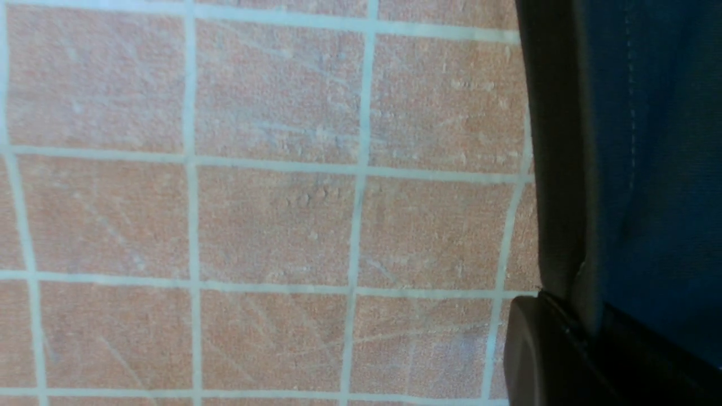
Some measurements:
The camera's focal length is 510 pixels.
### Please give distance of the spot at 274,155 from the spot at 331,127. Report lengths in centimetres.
1.8 centimetres

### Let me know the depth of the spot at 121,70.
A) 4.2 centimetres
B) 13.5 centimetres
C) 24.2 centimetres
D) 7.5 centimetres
B

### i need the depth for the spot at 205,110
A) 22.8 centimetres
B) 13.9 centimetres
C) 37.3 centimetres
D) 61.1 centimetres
B

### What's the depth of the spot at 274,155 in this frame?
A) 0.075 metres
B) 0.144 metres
B

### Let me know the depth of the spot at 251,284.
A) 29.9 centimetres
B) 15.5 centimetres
B

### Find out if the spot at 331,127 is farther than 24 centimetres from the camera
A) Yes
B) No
B

